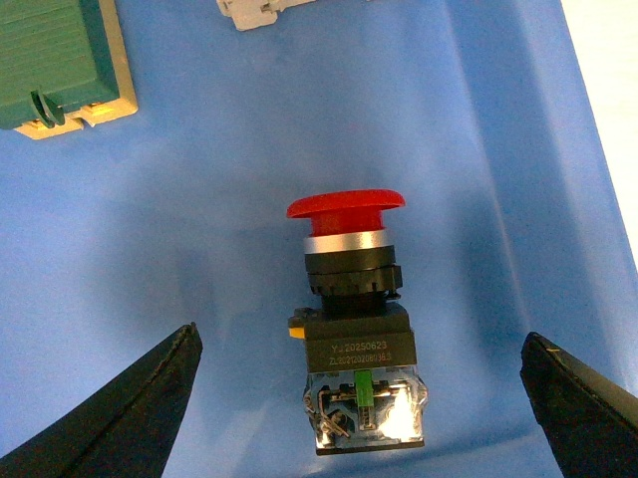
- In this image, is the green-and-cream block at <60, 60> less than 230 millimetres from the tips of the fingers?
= yes
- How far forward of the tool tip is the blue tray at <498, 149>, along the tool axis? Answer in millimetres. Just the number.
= 58
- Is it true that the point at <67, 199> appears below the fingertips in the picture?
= no
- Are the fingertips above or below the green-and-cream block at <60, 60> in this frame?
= below
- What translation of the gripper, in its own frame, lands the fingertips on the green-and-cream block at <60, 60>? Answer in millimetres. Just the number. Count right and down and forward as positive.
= [-91, -58, 60]
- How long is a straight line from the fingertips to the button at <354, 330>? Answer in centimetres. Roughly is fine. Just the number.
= 1
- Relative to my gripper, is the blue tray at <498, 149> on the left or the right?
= right
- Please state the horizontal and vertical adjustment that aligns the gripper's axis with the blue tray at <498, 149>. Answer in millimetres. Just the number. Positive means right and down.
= [54, -29]
